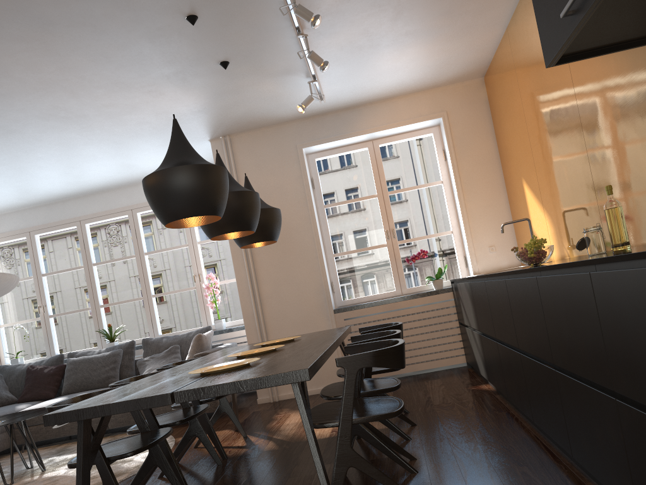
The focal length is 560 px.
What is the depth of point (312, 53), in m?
3.857
